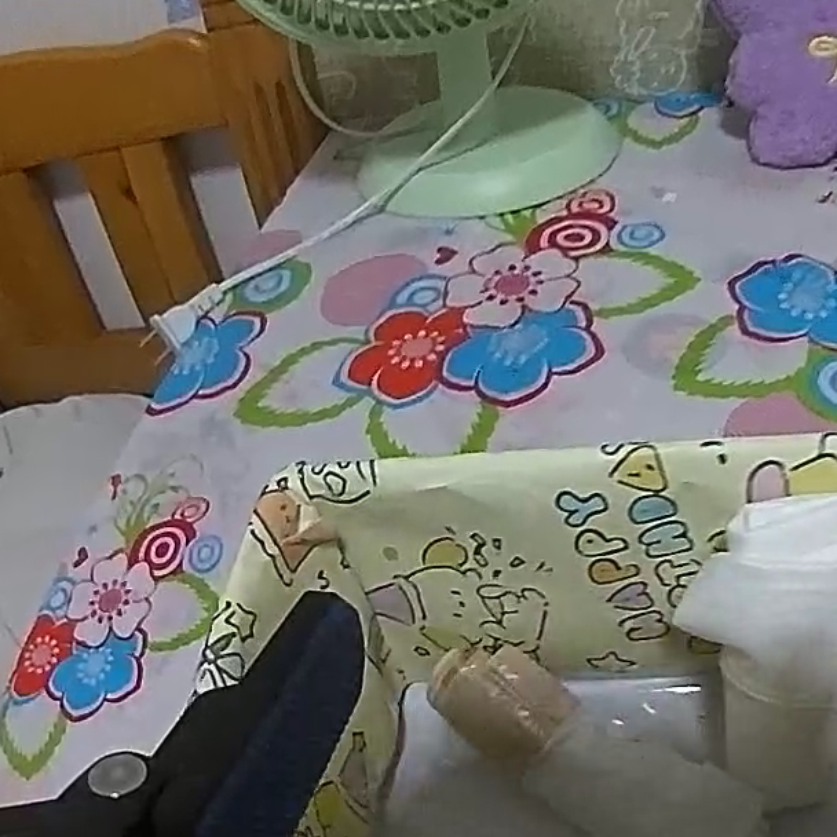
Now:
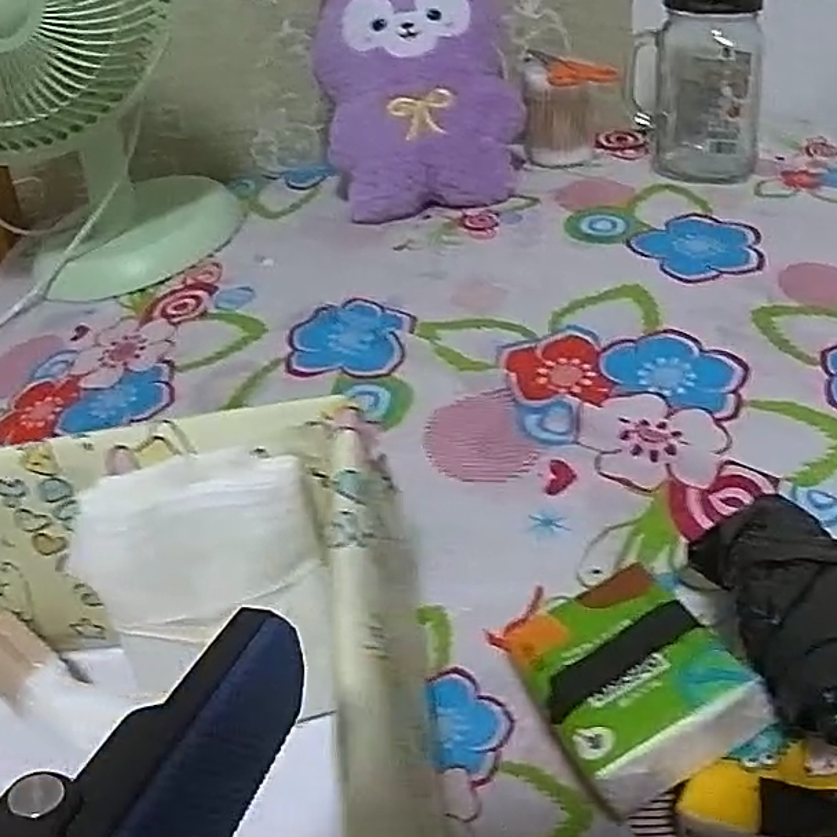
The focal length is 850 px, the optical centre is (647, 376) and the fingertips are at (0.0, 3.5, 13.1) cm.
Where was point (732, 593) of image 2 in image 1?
out of view
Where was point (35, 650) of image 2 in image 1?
[548, 694]
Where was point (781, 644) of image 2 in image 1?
out of view
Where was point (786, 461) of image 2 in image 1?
out of view
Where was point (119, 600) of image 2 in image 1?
[776, 664]
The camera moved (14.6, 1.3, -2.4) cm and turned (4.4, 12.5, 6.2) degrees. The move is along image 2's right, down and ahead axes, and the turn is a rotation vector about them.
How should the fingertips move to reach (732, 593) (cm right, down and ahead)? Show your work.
Match in image 1: out of view, so can't triangulate
Depth ≈ 25.9 cm
Right of the camera ≈ 2.7 cm
Down from the camera ≈ 6.8 cm
From the fingertips = (right, down, depth) − fingertips = (2.7, 6.8, 25.9) − (0.0, 3.5, 13.1) = (2.7, 3.3, 12.8) cm
Between the fingers? no
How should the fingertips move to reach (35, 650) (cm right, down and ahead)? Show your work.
Match in image 1: (548, 694)
Lens distortion: too large to triangulate
Depth ≈ 21.6 cm
Right of the camera ≈ -20.2 cm
Down from the camera ≈ 9.1 cm
From the fingertips = (right, down, depth) − fingertips = (-20.2, 9.1, 21.6) − (0.0, 3.5, 13.1) = (-20.2, 5.6, 8.5) cm
Between the fingers? no
